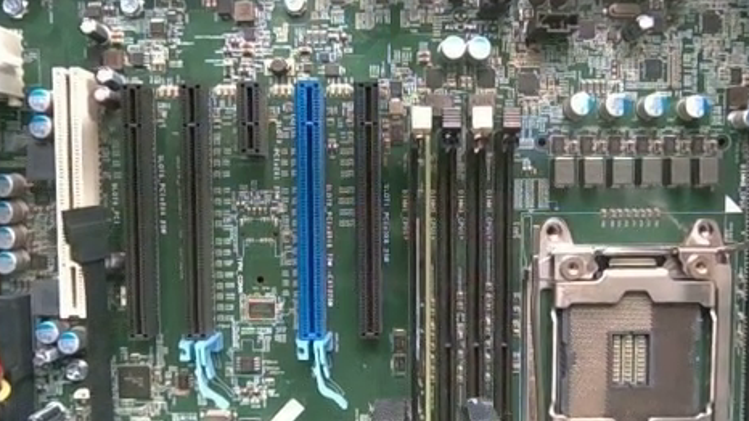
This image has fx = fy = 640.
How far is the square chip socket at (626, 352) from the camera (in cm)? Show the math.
True span ≈ 7.6 cm
Edges: (527, 351), (729, 354)
Span in pixels = √((729 − 527)² + (354 − 351)²) = 202 px
Depth = focal length × true span / span in pixels = 640 × 7.6 / 202 = 24.1 cm
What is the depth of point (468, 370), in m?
0.233
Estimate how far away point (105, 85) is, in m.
0.219
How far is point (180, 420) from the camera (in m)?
0.236
